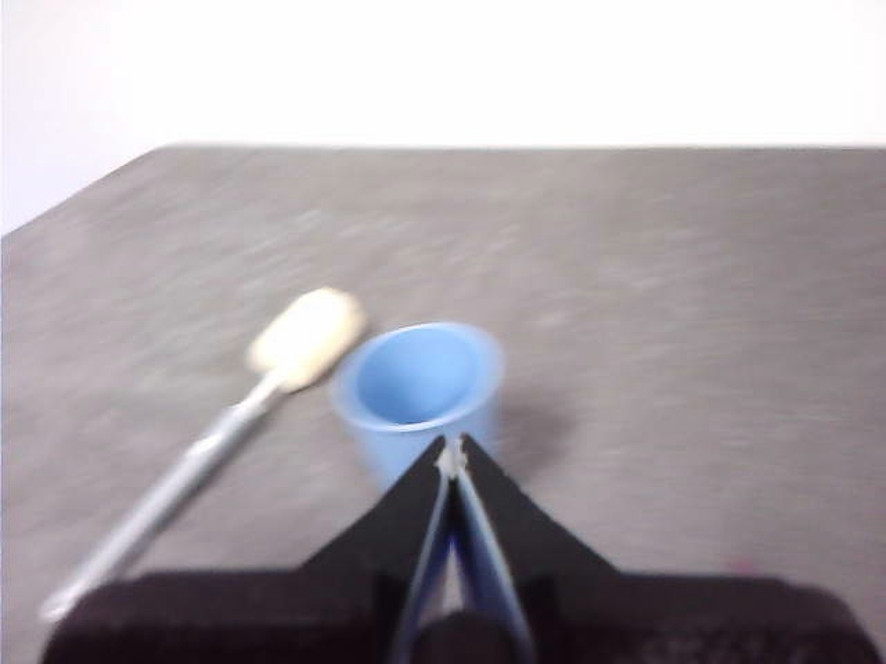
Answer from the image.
Trimming the image from the top edge downward, which of the grey handle at [146, 519] or the cup at [420, 383] stays visible longer?
The grey handle.
Panning a tight window horizontally from the grey handle at [146, 519] toward the cup at [420, 383]: is that a pan to the left or right?
Right.
Which way would a fan aimed from the grey handle at [146, 519] at the cup at [420, 383] push the air, right or left as seen by the camera?
Right.
